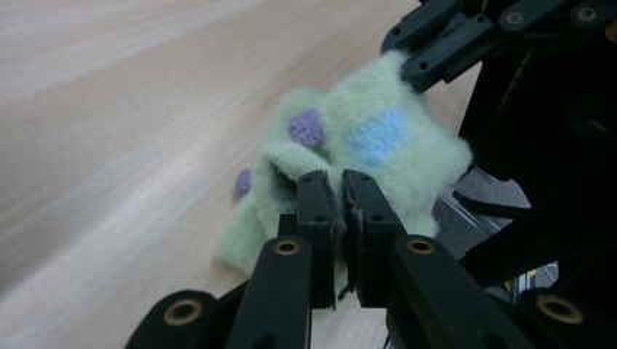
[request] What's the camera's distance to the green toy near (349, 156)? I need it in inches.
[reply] 4.2 inches
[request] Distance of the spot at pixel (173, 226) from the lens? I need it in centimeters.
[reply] 13.1 centimeters
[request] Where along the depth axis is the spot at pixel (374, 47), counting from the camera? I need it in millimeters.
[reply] 282 millimeters
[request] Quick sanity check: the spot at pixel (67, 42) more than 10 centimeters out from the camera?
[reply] yes
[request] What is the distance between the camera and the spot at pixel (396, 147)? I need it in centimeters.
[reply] 10.9 centimeters
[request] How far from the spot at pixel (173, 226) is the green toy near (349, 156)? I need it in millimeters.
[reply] 79 millimeters
